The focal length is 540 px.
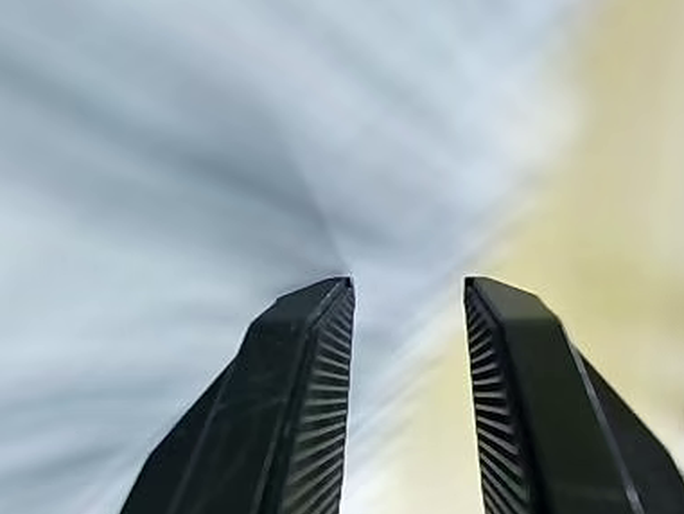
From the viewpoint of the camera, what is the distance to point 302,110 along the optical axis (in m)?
0.095

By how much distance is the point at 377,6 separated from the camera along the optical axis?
3.84 inches

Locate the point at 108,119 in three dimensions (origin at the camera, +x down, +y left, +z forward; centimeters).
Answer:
(-1.9, 3.2, 8.1)

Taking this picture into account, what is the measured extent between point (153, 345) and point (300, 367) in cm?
3.0

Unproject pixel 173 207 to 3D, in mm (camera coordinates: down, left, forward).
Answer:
(-8, 25, 88)

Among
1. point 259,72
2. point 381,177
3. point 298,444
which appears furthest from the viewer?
point 381,177

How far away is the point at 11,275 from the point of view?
8.1 cm

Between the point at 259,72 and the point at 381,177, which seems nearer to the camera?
the point at 259,72

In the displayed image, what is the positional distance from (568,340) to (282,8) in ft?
0.218

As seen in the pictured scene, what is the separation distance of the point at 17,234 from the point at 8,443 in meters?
0.032

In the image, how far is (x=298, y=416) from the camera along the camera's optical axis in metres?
0.066

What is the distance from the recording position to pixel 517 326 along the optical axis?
0.070 meters

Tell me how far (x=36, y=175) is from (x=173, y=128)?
18 millimetres

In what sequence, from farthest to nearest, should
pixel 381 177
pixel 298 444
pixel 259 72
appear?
pixel 381 177 > pixel 259 72 > pixel 298 444

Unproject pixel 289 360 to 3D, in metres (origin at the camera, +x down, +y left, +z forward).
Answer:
(0.014, 0.007, 0.074)

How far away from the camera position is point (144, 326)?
3.52 inches

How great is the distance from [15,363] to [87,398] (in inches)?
0.45

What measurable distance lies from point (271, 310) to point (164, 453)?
1.10 inches

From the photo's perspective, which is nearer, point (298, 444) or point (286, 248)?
point (298, 444)

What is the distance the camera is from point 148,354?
3.57 inches

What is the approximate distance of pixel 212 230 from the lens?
9.2cm

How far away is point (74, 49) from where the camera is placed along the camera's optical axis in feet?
0.249
